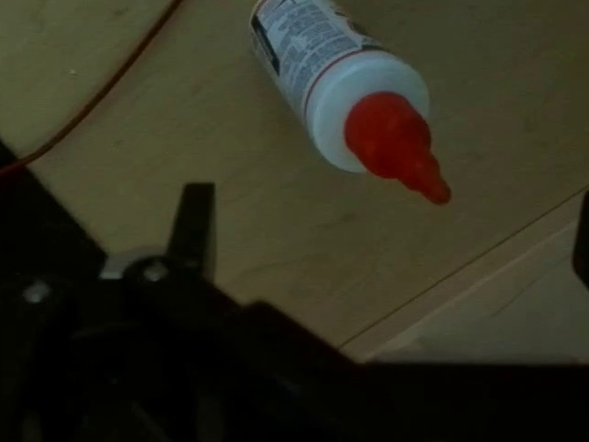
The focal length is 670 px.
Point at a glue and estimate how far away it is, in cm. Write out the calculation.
Pixel: (353, 89)
Endpoints: (315, 146), (392, 55)
Size in pixels = sqrt((392 - 315)^2 + (146 - 55)^2) = 119 px
Actual size: about 3.7 cm
Depth = focal length * actual size / size in pixels = 670 * 3.7 / 119 = 20.8 cm
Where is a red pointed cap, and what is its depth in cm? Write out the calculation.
Pixel: (385, 128)
Endpoints: (359, 102), (446, 202)
Size in pixels = sqrt((446 - 359)^2 + (202 - 102)^2) = 133 px
Actual size: about 4.0 cm
Depth = focal length * actual size / size in pixels = 670 * 4.0 / 133 = 20.2 cm
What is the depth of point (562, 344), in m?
0.45
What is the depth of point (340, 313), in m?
0.39
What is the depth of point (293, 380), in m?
0.08
